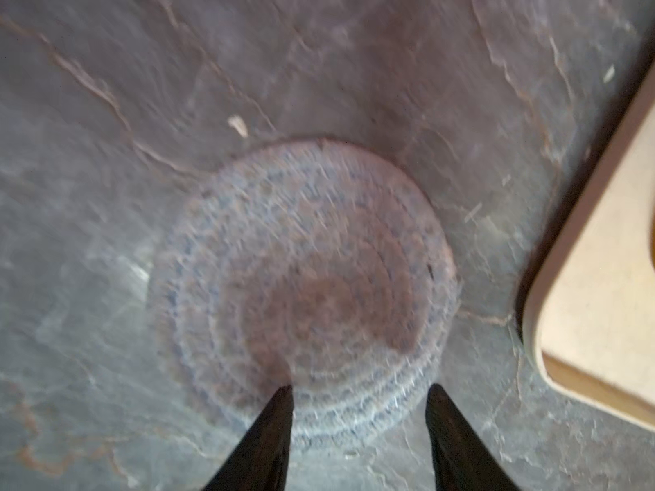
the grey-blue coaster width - 4.4 in.
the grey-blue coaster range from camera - 3.9 in.
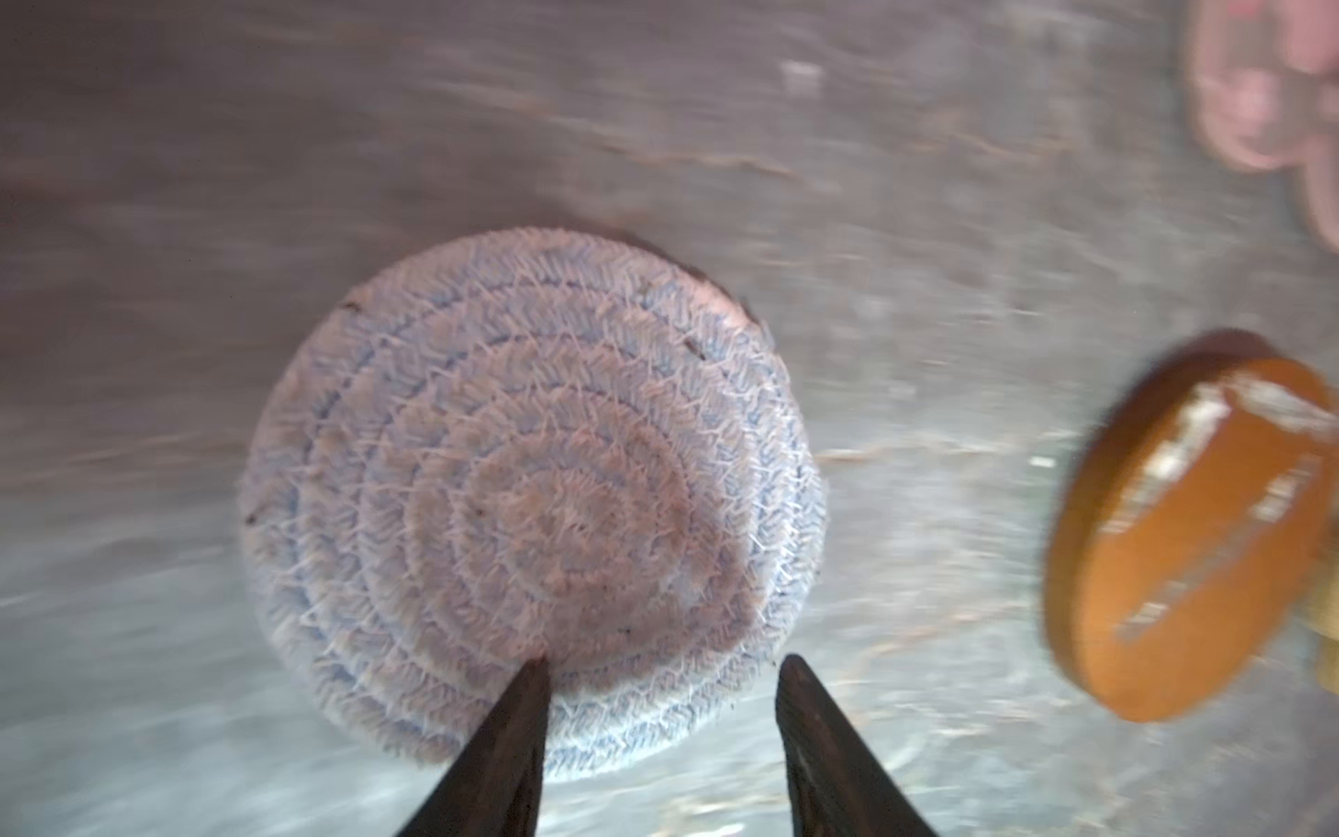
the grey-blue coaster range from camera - 3.4 in.
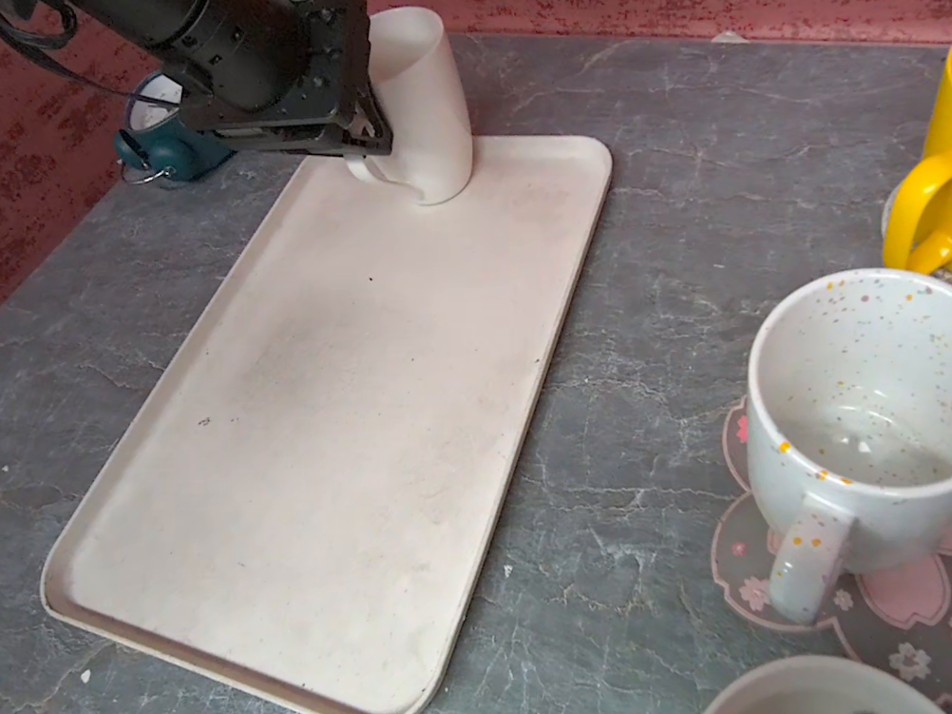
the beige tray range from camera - 15.5 in.
